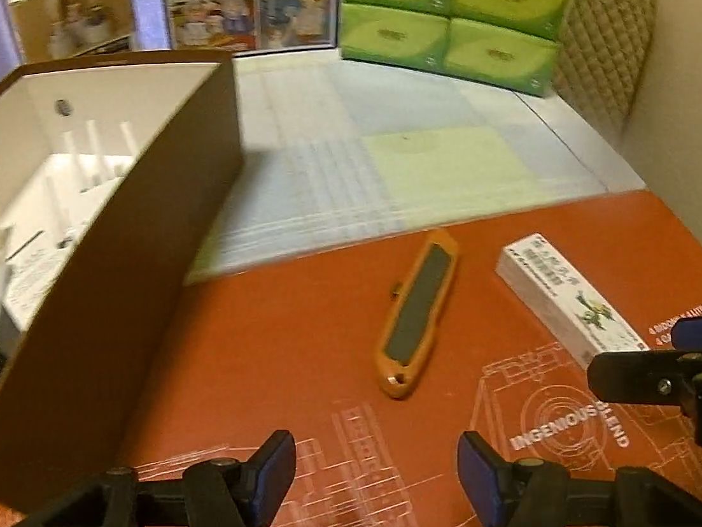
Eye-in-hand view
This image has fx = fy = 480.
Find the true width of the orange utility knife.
about 3.1 cm
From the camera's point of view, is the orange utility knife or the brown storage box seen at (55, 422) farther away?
the orange utility knife
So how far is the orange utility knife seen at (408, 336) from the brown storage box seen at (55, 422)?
about 20.9 cm
